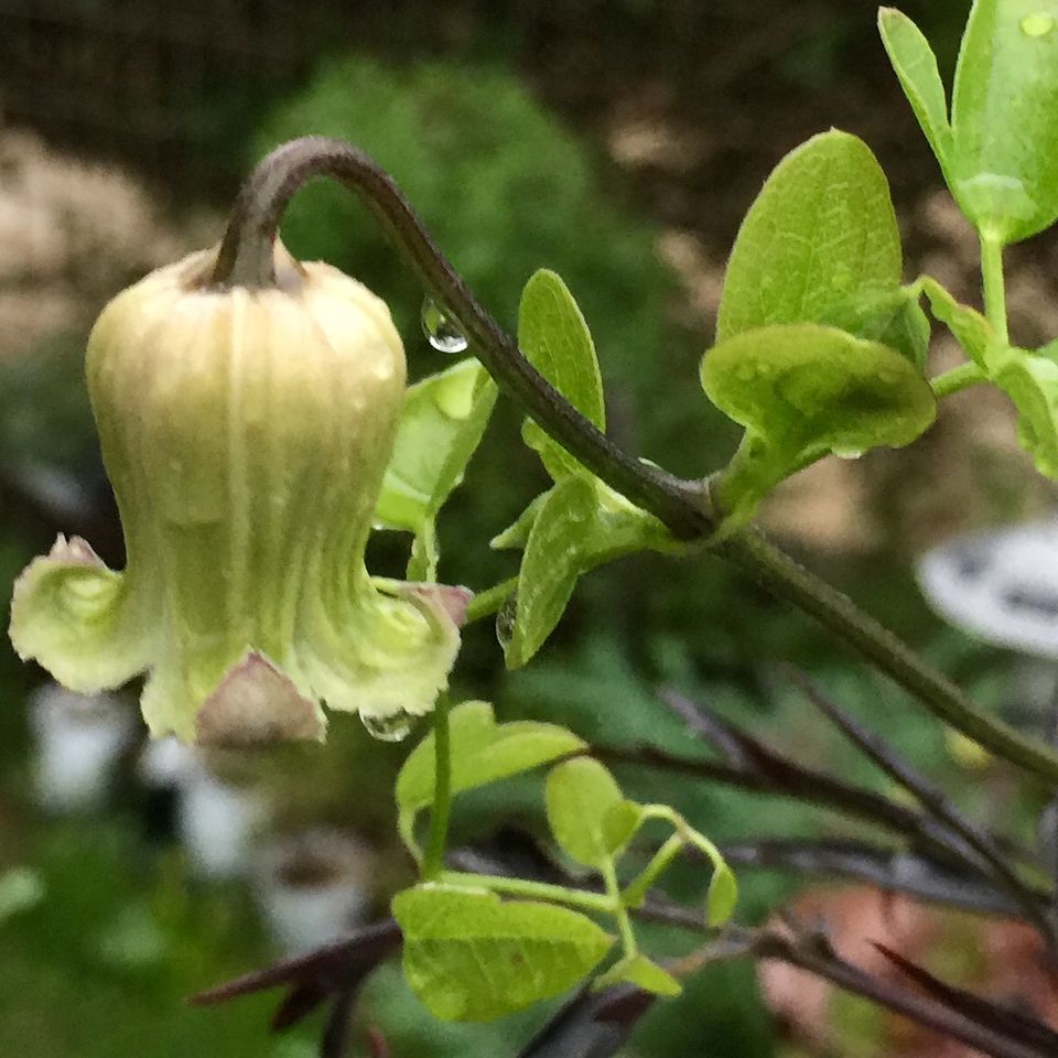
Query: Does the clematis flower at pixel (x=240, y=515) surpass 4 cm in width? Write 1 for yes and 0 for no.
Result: 0
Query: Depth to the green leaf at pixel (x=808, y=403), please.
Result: 10.8 cm
